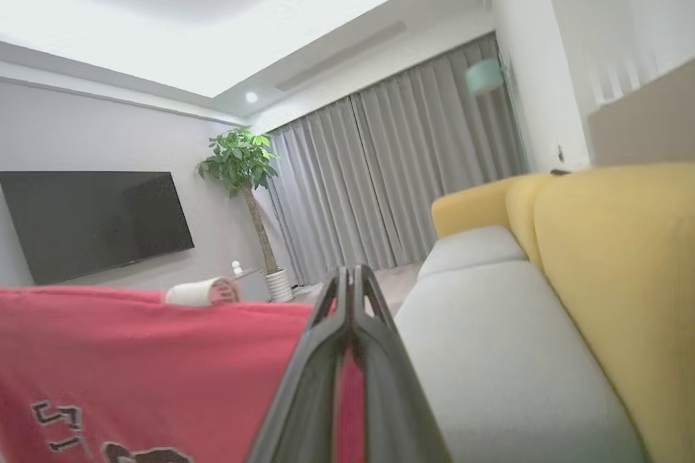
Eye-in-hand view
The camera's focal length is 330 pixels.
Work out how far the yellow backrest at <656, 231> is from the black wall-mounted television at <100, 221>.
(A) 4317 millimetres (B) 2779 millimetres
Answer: (B)
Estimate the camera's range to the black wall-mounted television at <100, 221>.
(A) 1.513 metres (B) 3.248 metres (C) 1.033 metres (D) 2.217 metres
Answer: (D)
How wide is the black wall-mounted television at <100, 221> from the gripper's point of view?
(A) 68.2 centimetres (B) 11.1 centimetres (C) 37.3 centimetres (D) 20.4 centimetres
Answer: (A)
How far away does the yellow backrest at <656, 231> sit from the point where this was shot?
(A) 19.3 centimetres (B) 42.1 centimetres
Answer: (B)
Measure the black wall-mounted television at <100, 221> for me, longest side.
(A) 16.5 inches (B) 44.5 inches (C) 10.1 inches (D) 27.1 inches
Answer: (B)
